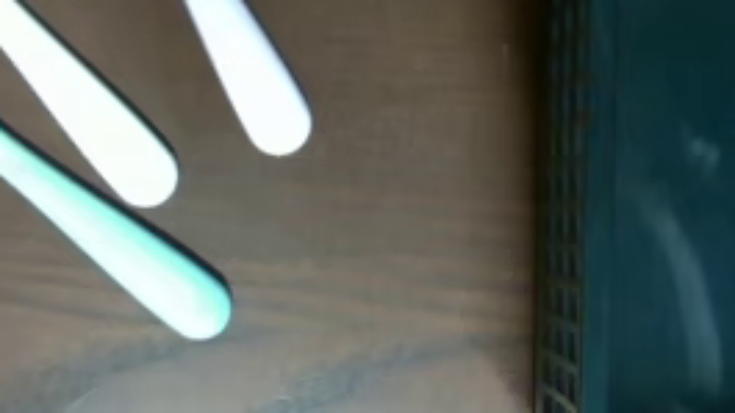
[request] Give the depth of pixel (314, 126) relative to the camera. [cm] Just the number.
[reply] 31
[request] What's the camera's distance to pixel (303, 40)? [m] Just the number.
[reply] 0.31
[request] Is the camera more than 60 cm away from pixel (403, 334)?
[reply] No.
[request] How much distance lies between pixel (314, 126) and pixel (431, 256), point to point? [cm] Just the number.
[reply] 6
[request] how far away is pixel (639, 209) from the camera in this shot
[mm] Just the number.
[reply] 323
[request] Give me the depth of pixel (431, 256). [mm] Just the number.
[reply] 316
